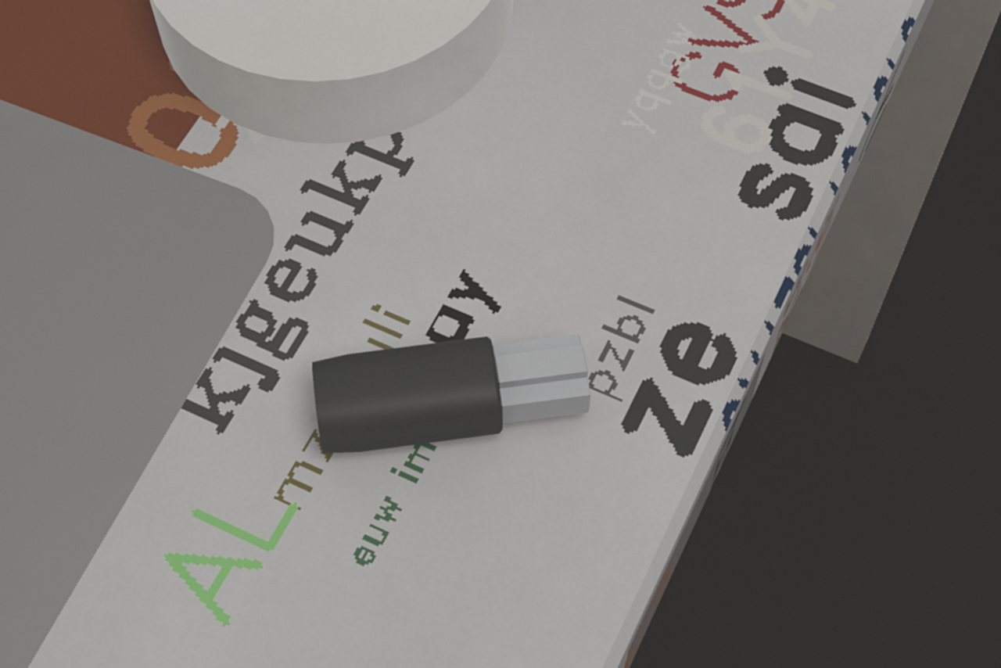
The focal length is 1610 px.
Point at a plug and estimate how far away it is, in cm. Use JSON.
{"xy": [445, 391], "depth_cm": 26.2}
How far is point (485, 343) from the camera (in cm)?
26.7
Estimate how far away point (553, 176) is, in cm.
29.9
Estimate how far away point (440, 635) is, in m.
0.257
